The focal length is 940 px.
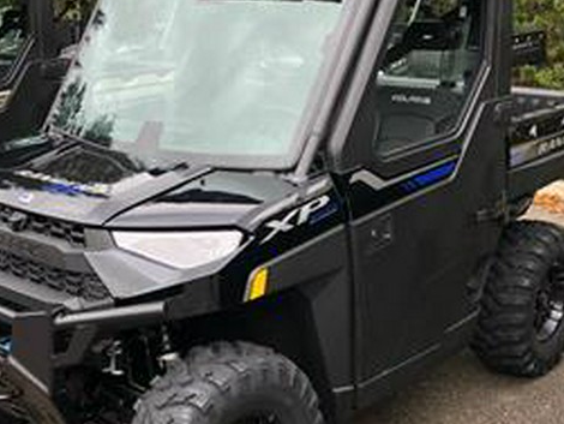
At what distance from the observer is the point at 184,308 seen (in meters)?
2.83

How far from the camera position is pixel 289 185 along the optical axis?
10.2 feet

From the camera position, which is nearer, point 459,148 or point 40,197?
point 40,197

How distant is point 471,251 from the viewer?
3973 mm

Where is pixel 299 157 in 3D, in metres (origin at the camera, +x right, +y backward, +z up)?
(0.06, -3.16, 0.18)

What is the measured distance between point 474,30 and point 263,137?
1.23 metres

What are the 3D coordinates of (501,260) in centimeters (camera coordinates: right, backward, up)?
(103, -449, -23)

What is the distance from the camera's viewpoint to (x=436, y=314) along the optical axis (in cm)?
380

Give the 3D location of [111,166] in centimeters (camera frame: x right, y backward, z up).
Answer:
(-61, -333, 16)

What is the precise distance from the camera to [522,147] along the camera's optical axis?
4.32 metres

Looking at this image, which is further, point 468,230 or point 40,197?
point 468,230

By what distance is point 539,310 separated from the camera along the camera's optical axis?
4754 millimetres

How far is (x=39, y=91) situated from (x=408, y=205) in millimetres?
3212

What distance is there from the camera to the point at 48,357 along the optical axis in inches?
110

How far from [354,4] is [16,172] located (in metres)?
1.35

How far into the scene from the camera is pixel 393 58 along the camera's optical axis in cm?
361

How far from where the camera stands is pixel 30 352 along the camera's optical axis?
282 centimetres

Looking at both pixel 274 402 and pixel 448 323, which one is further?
pixel 448 323

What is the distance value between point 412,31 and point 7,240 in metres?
1.74

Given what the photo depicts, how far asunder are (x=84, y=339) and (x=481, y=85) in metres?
2.04

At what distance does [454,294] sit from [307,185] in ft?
3.60
